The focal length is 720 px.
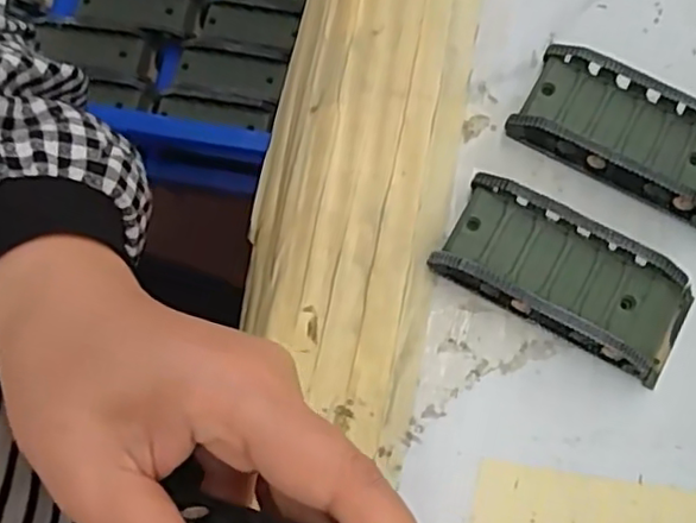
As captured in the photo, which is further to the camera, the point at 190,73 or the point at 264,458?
the point at 190,73

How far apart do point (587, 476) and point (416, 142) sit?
14.8cm

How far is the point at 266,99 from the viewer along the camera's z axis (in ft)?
1.84

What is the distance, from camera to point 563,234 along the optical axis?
28.2 centimetres

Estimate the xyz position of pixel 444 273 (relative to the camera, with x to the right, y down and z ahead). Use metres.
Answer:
(0.038, 0.006, 0.285)

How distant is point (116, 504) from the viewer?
18.6 cm

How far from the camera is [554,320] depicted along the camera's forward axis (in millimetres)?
267

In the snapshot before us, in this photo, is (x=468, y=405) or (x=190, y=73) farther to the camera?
(x=190, y=73)

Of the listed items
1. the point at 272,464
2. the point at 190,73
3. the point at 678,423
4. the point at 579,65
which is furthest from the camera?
the point at 190,73

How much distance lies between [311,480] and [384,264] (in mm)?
126

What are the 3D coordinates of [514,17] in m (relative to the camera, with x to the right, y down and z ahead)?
(0.075, -0.108, 0.332)

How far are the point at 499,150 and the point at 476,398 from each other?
0.11 metres

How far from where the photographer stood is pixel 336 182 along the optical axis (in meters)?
0.29

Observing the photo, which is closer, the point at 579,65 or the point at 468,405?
the point at 468,405

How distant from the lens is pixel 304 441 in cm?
17.5

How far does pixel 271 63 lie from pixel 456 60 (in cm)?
28.7

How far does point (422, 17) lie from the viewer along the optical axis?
32.3cm

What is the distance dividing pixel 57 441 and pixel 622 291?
20.2cm

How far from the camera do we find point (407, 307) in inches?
11.11

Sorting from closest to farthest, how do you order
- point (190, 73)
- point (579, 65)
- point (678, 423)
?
point (678, 423), point (579, 65), point (190, 73)

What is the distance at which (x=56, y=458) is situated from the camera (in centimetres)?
18.9

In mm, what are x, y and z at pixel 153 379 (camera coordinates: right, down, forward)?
(-49, 31, 185)

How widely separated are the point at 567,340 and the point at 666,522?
76 millimetres
